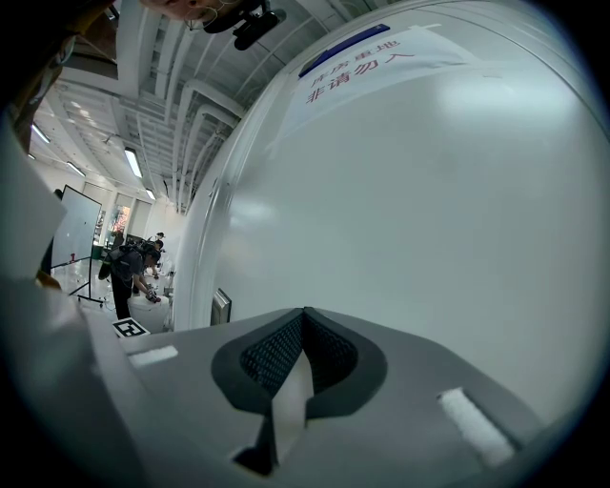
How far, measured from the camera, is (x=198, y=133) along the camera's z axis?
970 mm

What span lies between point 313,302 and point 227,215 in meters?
0.276

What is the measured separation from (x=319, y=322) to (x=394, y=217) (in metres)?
0.077

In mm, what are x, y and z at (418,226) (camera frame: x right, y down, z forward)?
(60, -9, 64)

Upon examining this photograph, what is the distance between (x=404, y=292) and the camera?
0.206ft

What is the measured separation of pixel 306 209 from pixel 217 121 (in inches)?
56.04

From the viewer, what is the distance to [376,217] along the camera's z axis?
82 millimetres

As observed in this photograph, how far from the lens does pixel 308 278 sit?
0.351 feet

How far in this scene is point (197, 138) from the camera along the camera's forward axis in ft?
3.362

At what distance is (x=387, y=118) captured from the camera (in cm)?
8.3

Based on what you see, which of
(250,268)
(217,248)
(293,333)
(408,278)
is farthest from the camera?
(217,248)

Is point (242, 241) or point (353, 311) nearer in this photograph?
point (353, 311)

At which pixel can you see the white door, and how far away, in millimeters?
[430,190], 61 millimeters

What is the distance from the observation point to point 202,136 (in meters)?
1.017

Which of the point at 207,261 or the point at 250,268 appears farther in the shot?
the point at 207,261

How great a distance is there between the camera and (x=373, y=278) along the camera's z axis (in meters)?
0.076

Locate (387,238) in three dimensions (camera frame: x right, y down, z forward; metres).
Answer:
(0.046, -0.002, 0.075)

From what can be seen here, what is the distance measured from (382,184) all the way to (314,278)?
0.262 feet
